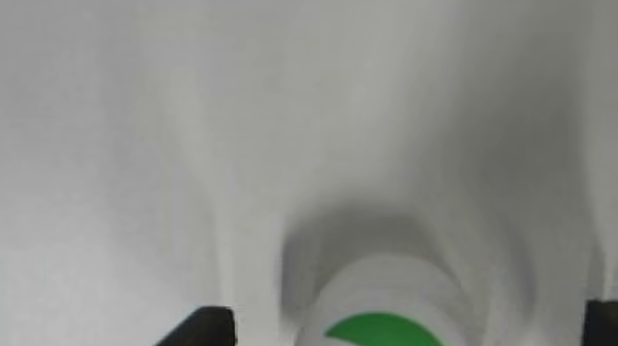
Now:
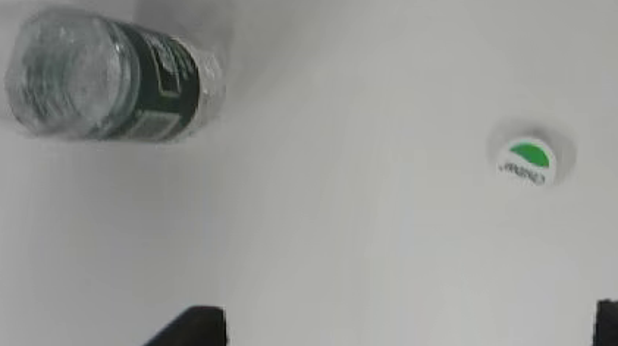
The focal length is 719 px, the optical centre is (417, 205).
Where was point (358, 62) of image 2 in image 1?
out of view
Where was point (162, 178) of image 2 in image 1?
out of view
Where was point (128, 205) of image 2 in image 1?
out of view
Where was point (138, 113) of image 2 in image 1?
out of view
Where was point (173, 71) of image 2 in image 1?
out of view
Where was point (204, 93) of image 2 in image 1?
out of view
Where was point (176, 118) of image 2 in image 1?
out of view
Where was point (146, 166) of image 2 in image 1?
out of view
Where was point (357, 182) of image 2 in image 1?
out of view
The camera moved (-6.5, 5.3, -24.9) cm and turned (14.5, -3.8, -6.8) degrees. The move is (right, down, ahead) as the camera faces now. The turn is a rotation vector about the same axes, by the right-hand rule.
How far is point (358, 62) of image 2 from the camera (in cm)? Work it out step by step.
In image 1: out of view, so can't triangulate
Depth ≈ 37.2 cm
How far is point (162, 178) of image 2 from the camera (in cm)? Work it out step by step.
In image 1: out of view, so can't triangulate
Depth ≈ 40.3 cm
